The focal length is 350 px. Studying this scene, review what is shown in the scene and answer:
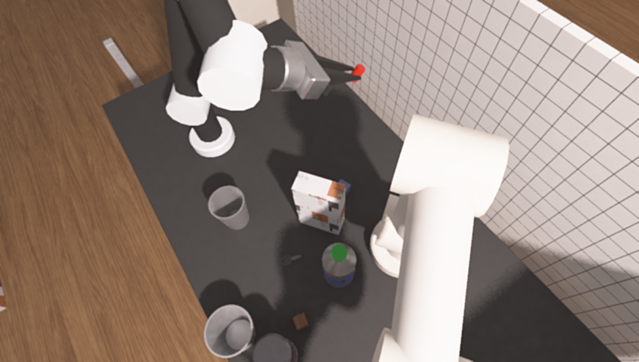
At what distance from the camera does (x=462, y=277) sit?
0.400 m

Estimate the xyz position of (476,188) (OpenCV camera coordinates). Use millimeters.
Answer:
(176, 8, 393)

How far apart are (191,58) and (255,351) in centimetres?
53.0

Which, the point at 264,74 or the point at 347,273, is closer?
the point at 264,74

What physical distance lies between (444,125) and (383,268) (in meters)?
0.406

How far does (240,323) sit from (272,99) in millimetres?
592

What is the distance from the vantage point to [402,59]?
0.830m

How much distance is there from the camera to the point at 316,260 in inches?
30.55

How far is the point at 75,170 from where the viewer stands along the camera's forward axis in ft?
6.106

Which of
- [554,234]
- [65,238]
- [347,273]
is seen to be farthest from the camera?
[65,238]

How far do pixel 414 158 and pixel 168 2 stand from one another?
45.8 cm

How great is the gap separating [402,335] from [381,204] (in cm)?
44.9

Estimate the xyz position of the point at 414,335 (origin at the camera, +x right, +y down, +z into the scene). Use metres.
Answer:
(0.105, 0.172, 0.391)

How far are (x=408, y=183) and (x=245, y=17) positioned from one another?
1.254 metres

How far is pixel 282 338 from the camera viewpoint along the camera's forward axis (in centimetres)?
59.5

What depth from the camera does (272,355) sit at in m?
0.582

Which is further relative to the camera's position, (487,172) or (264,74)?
(264,74)

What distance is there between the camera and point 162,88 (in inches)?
40.83

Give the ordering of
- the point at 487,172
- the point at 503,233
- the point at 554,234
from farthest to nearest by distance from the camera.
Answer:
the point at 503,233 → the point at 554,234 → the point at 487,172

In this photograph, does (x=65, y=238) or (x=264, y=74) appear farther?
(x=65, y=238)

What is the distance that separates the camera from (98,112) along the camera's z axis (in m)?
2.039

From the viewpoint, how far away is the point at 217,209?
780 mm

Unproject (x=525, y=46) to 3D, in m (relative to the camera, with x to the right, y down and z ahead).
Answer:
(0.322, -0.210, 0.550)
